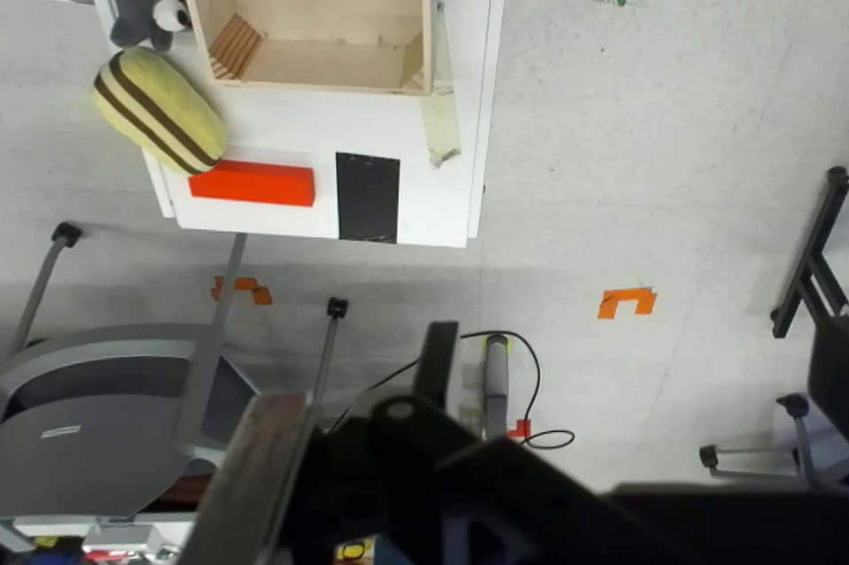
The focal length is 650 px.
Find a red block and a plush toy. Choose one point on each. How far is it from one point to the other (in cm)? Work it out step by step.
Red block: pixel (238, 180), depth ~ 48.1 cm
Plush toy: pixel (153, 14), depth ~ 38.3 cm
Offset in the image plane ~ 8.4 cm
Depth offset = 48.1 - 38.3 = 9.8 cm
Total distance = sqrt(offset in the image plane**2 + depth offset**2) = sqrt(8.4**2 + 9.8**2) = 12.9 cm
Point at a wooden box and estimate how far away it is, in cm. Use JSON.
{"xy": [305, 21], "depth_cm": 41.5}
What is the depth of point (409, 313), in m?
1.71
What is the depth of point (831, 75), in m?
1.30
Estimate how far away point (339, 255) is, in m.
1.59
